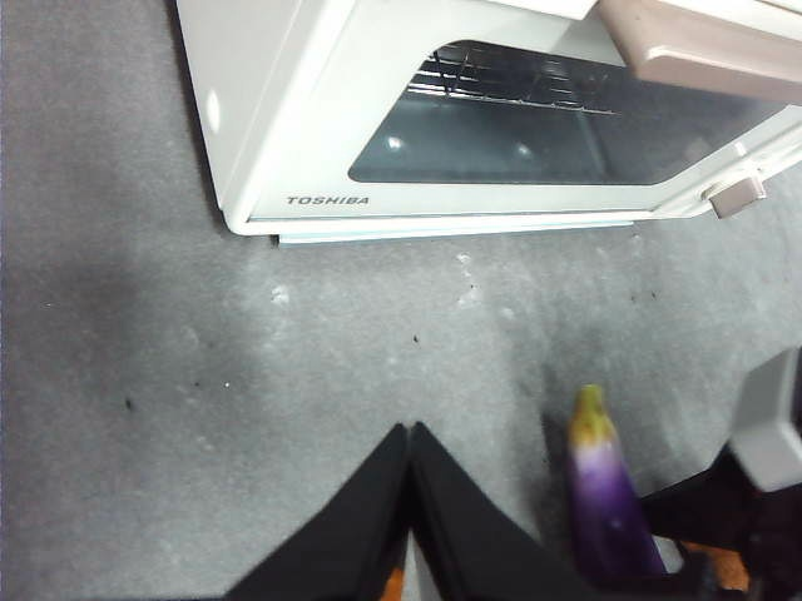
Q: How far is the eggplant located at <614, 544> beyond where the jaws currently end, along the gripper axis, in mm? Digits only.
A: 130
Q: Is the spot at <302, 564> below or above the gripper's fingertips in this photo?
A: below
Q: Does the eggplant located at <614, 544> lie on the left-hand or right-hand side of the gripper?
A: right
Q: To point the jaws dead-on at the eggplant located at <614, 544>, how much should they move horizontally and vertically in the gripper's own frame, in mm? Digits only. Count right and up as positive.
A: 105, -152
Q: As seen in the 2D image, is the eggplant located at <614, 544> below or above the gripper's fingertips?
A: below
